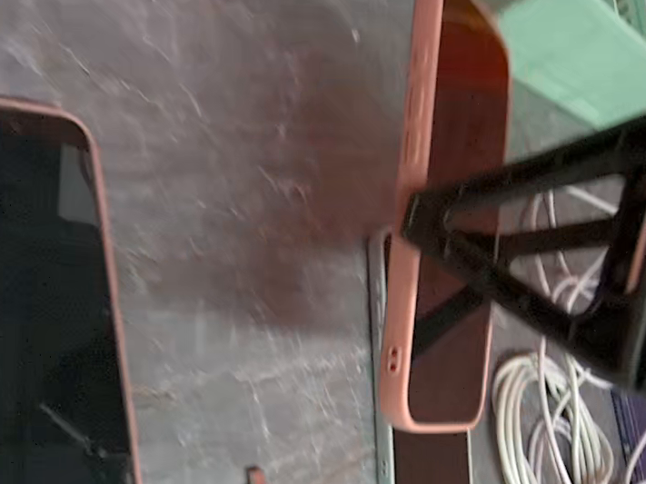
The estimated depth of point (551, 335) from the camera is 16.8 centimeters.
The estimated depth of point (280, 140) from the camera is 33.5 centimeters.
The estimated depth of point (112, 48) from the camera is 27.6 centimeters.
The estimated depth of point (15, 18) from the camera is 24.8 centimeters.
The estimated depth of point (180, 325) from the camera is 26.0 centimeters.
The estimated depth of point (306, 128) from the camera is 35.3 centimeters.
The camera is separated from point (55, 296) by 21.9 centimeters.
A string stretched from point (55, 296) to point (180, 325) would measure 5.7 centimeters.
